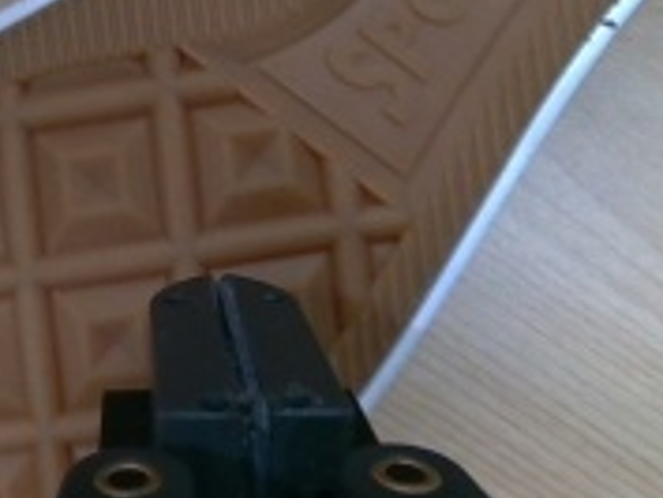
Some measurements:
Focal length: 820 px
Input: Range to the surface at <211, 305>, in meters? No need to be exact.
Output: I'd say 0.09 m.
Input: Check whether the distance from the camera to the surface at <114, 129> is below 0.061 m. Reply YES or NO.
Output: NO
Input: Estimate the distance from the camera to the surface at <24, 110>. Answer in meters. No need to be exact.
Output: The camera is 0.11 m from the surface at <24, 110>.
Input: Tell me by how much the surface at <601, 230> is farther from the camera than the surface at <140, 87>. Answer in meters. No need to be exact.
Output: Depth difference is 0.08 m.
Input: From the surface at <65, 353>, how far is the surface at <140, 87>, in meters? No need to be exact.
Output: It's about 0.04 m.
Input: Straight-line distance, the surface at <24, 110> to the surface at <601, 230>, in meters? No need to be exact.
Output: The distance is about 0.13 m.
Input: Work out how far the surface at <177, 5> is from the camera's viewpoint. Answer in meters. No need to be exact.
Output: About 0.12 m.
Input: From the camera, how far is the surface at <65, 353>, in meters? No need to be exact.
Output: Depth: 0.12 m.
